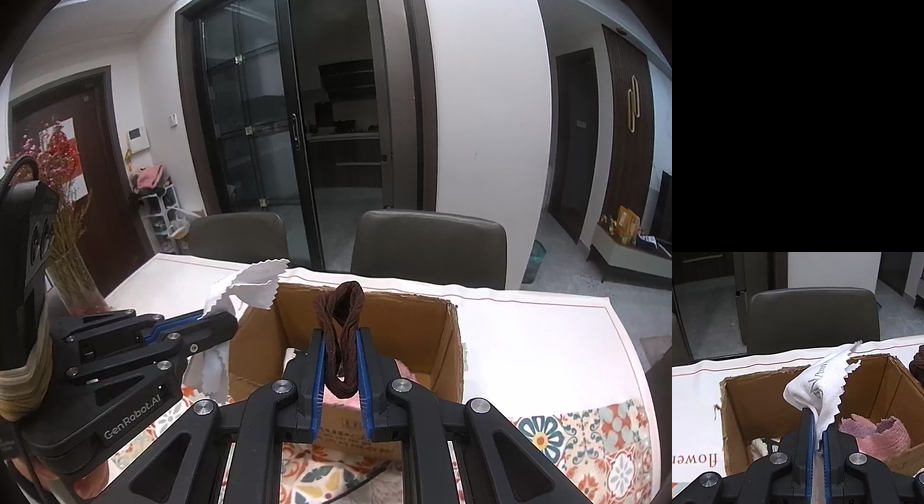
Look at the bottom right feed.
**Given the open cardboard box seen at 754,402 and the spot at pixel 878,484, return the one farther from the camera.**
The open cardboard box seen at 754,402

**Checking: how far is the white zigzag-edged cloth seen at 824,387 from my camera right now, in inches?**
4.3 inches

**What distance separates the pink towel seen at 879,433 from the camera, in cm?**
26.9 centimeters

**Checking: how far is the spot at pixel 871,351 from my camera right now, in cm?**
55.1 centimeters

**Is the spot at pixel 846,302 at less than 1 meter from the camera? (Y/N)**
Y

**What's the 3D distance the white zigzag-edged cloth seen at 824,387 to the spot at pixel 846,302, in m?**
0.534 meters

